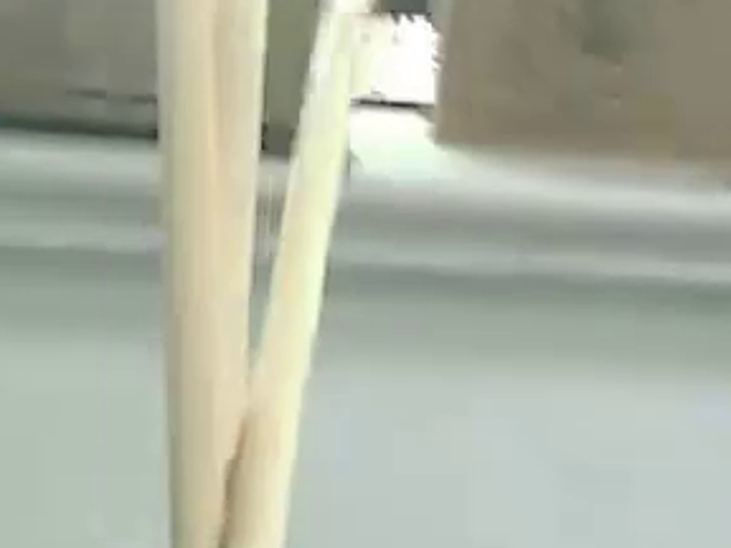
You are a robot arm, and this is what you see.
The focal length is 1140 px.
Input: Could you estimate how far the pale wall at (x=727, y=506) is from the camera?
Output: 41.8 cm
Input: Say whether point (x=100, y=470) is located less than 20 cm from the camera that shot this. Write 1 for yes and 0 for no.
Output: 0
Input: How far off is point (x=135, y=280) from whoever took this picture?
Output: 39.0 cm
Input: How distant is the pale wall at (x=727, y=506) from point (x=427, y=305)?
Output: 13.4 cm
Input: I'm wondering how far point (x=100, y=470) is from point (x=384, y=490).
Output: 10.5 cm
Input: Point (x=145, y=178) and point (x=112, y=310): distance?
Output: 5.1 cm
